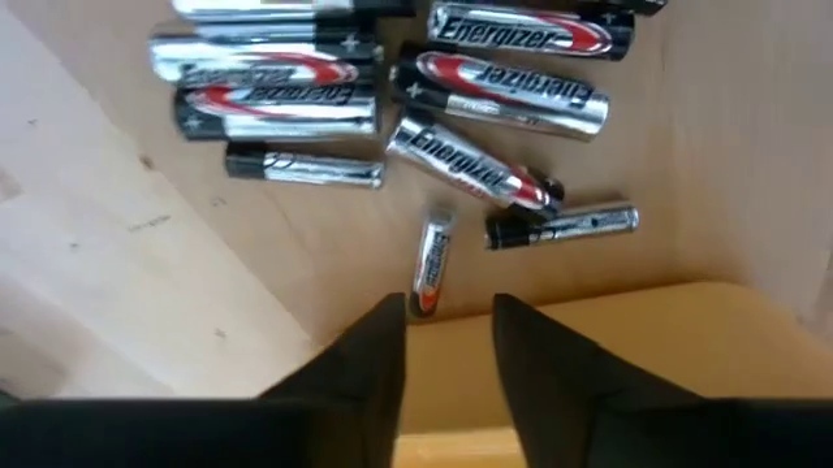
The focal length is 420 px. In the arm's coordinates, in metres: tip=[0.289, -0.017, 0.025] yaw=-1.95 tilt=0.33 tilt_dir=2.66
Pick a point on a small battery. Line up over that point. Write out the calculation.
Small battery: pixel (432, 260)
Spot straight below the gripper: (455, 232)
Offset right in the image ≈ -0.007 m
Offset up in the image ≈ -0.009 m
Image right, in the arm's axes = (cos(yaw), sin(yaw)) = (cos(-1.95), sin(-1.95)) = (-0.370, -0.929)
Image up, in the arm's axes = (-sin(yaw), cos(yaw)) = (0.929, -0.370)
Move = offset right × image right + offset up × image up = -0.007 × (-0.370, -0.929) + (-0.009) × (0.929, -0.370) = (-0.006, 0.010) m
Target = tip + move = (0.289, -0.017) + (-0.006, 0.010) = (0.283, -0.007) m
Length of the move = √((-0.006)² + 0.010²) = 0.012 m
Lined up to begin with (within 0.02 m)? 0.012 < 0.02, so yes
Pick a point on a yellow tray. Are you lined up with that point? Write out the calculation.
Yellow tray: pixel (651, 351)
Spot straight below the gripper: (455, 232)
Offset right in the image ≈ 0.053 m
Offset up in the image ≈ -0.010 m
Image right, in the arm's axes = (cos(yaw), sin(yaw)) = (cos(-1.95), sin(-1.95)) = (-0.370, -0.929)
Image up, in the arm's axes = (-sin(yaw), cos(yaw)) = (0.929, -0.370)
Move = offset right × image right + offset up × image up = 0.053 × (-0.370, -0.929) + (-0.010) × (0.929, -0.370) = (-0.029, -0.046) m
Target = tip + move = (0.289, -0.017) + (-0.029, -0.046) = (0.260, -0.063) m
Length of the move = √((-0.029)² + (-0.046)²) = 0.054 m
Lined up (within 0.02 m)? 0.054 ≥ 0.02, so no
